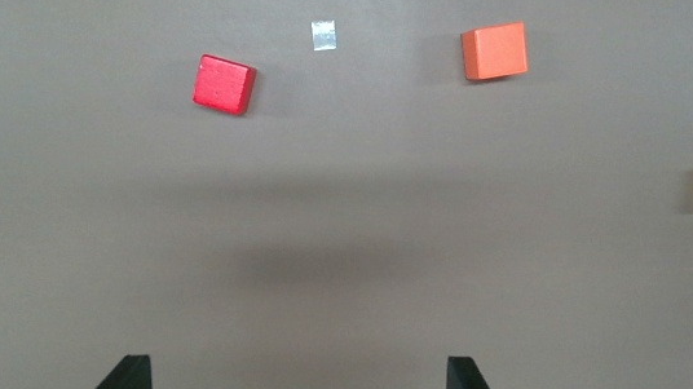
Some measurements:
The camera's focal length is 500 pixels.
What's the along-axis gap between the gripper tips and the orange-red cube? Still 13.8 inches.
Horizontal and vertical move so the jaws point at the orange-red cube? The move is 6.7 inches right and 6.2 inches up.
